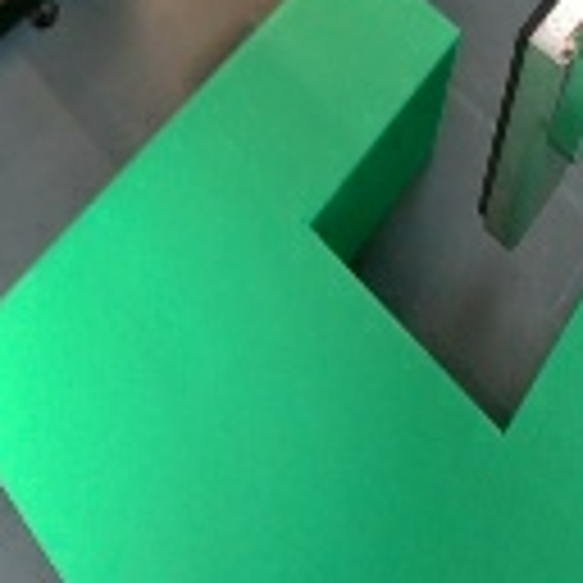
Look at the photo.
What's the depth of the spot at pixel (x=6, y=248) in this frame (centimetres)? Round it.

15 cm.

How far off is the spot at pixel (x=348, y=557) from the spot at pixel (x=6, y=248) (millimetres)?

92 mm.

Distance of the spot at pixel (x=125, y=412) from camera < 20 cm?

Yes.

